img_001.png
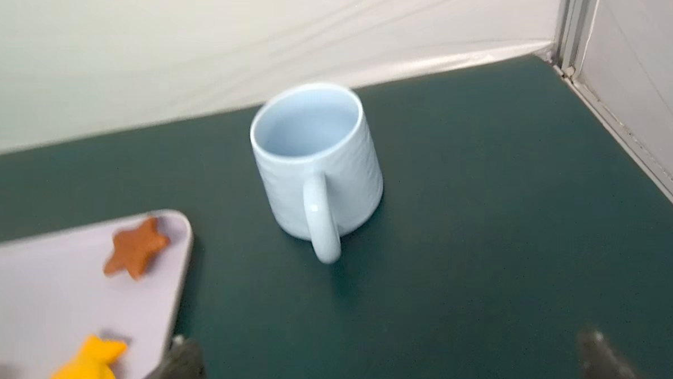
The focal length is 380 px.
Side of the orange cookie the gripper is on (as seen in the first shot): right
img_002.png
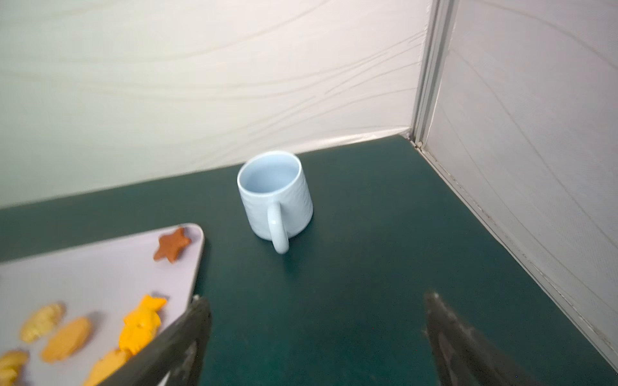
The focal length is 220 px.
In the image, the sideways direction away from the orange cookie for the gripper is right.
